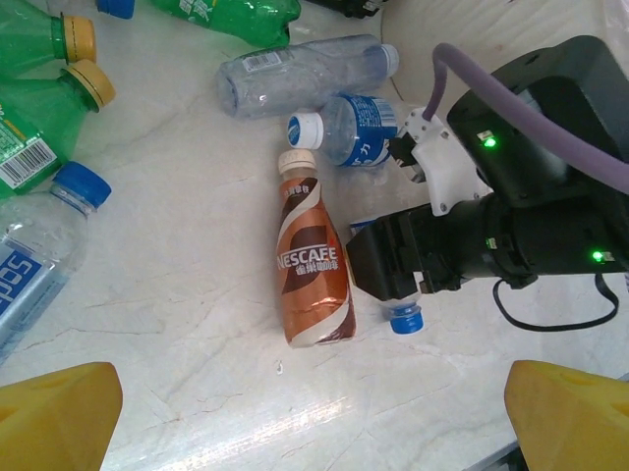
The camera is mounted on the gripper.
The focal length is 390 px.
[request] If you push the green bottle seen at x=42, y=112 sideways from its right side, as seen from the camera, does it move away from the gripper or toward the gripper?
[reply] away from the gripper
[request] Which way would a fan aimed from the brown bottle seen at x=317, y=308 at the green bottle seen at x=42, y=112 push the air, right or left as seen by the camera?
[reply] left
